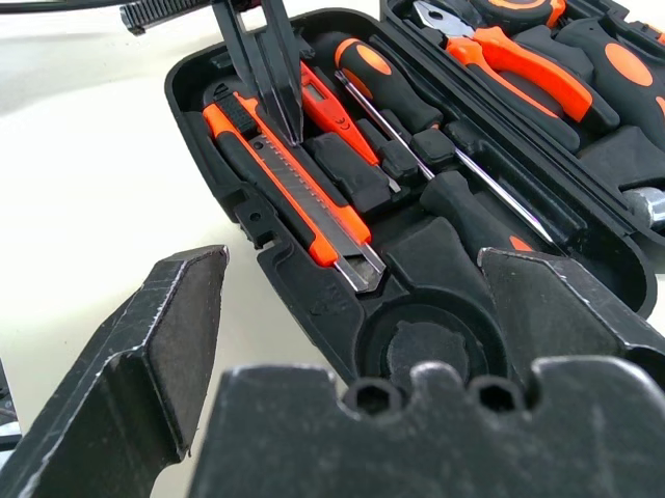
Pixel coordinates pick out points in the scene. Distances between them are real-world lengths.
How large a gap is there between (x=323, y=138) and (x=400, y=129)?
4.4cm

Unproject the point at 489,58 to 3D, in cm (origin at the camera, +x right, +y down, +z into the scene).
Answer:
(10.0, -11.7, 25.5)

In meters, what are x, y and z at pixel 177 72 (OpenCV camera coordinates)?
(-0.085, -0.098, 0.230)

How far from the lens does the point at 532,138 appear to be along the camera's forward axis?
0.210 metres

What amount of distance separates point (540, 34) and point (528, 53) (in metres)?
0.026

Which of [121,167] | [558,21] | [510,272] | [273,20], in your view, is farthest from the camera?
[558,21]

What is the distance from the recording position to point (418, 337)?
166 mm

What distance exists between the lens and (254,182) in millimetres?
202

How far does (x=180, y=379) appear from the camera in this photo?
2.70 inches

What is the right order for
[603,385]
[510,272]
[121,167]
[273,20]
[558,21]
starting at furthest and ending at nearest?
[558,21] > [121,167] > [273,20] > [510,272] > [603,385]

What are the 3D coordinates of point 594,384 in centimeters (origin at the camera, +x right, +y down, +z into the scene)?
(3.3, 1.7, 5.0)

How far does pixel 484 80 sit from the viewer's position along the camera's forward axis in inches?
9.21

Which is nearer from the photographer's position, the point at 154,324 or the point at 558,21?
the point at 154,324

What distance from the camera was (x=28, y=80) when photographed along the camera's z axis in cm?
26.1

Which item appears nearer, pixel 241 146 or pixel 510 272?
pixel 510 272

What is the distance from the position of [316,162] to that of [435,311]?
0.094 m

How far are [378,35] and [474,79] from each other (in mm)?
70

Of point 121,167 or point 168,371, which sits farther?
point 121,167

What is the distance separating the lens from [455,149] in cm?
21.7

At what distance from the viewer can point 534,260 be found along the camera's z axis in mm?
80

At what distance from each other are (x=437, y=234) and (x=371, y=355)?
6.2 centimetres

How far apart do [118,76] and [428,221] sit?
21.9 cm

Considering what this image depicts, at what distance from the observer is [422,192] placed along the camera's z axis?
0.705ft
